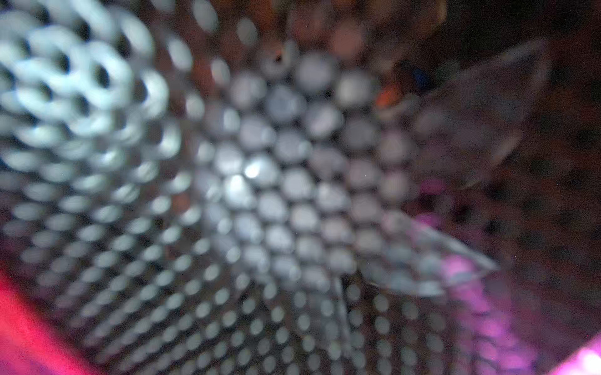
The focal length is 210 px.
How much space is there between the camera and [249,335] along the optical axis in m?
0.068

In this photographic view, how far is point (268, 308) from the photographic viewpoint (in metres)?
0.075

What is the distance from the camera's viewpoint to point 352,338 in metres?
0.114

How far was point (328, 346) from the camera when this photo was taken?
0.073 meters

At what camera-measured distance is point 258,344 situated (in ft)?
0.221

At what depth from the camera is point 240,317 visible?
7.9cm

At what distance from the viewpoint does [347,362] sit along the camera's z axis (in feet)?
0.193
